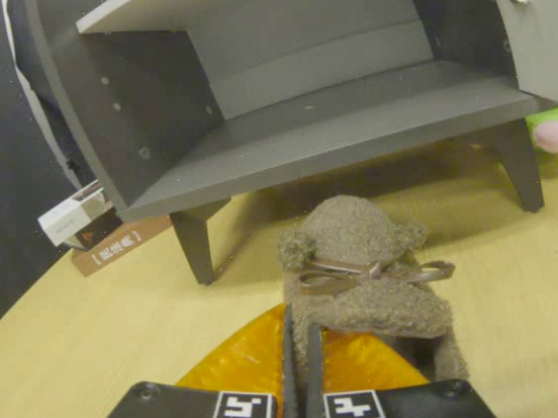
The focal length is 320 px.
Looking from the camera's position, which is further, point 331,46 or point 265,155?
point 331,46

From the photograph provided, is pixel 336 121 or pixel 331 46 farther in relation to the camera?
pixel 331 46

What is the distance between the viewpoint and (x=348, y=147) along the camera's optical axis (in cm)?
18.7

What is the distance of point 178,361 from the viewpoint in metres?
0.242

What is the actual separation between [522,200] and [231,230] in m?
0.323

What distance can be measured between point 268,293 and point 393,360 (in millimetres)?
191

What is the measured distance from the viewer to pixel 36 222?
716mm

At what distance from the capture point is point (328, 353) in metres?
0.101

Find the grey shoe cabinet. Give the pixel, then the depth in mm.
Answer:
(335,126), 229 mm

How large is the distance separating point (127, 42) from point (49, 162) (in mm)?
692

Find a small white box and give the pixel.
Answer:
[74, 213]

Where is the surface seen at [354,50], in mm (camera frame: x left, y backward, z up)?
(-102, -384, 246)

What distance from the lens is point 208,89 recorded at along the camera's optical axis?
0.437m

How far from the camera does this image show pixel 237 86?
44.1 centimetres

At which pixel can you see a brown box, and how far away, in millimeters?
(119, 244), 480 millimeters

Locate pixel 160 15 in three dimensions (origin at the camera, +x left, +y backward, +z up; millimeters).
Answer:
(131, -271, 234)

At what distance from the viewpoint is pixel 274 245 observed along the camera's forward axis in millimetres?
336

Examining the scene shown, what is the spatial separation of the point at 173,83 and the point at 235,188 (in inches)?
9.32

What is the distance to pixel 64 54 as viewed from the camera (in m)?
0.202

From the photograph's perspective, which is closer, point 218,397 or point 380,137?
point 218,397
